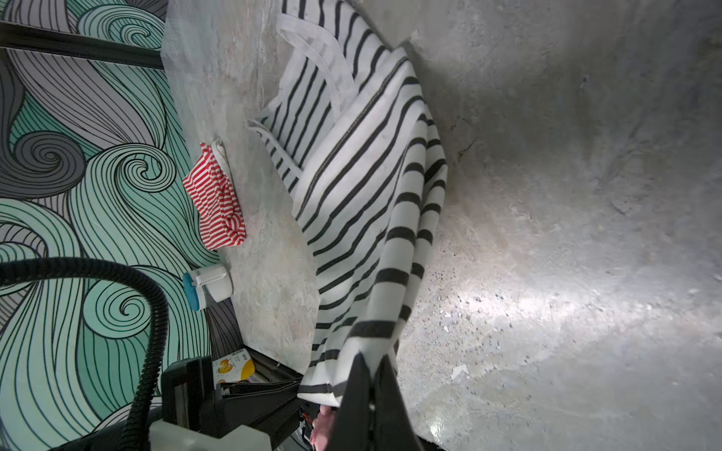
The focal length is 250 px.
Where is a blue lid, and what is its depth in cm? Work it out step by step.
Pixel: (191, 295)
Edge pixels: (185, 273), (196, 311)
Size in the image = √((196 − 185)² + (311 − 273)²) = 40 px
Real size ≈ 8.4 cm
Distance from the camera = focal length × real size / size in the image = 250 × 8.4 / 40 = 52.5 cm
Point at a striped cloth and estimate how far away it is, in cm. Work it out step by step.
Pixel: (207, 183)
Edge pixels: (200, 157), (226, 245)
Size in the image = √((226 − 200)² + (245 − 157)²) = 92 px
Real size ≈ 17.2 cm
Distance from the camera = focal length × real size / size in the image = 250 × 17.2 / 92 = 46.7 cm
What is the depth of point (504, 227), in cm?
16.5
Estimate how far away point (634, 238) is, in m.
0.124
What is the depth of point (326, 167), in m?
0.243
